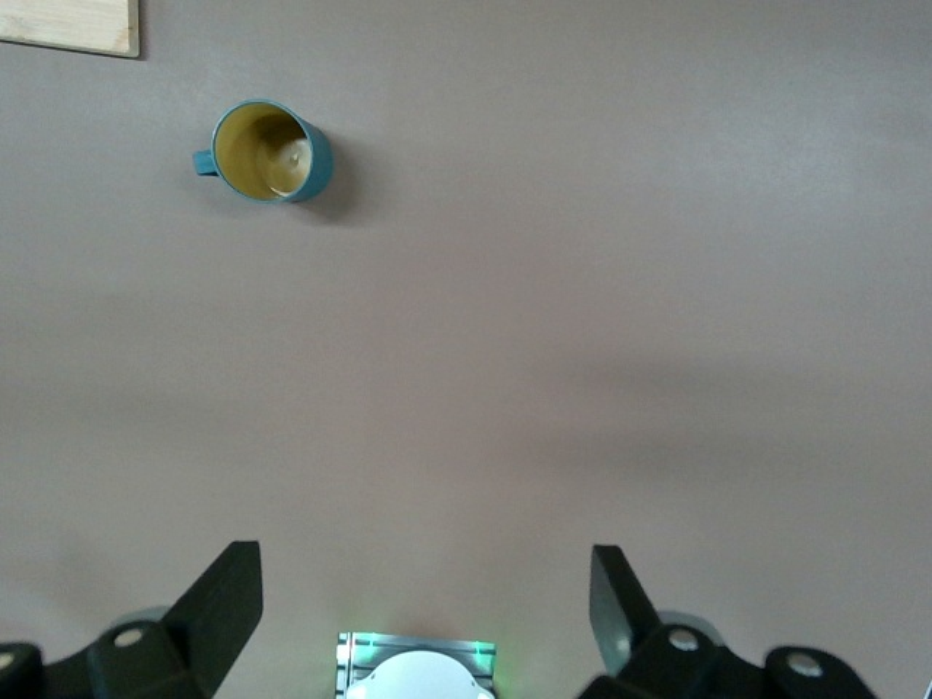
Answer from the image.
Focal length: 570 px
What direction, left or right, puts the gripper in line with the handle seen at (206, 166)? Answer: Left
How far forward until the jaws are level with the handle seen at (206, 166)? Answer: 33.1 cm
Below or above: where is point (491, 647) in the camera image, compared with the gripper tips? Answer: Below
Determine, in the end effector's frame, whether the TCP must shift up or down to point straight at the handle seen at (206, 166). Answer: Up
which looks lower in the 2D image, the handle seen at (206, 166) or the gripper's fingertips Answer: The gripper's fingertips
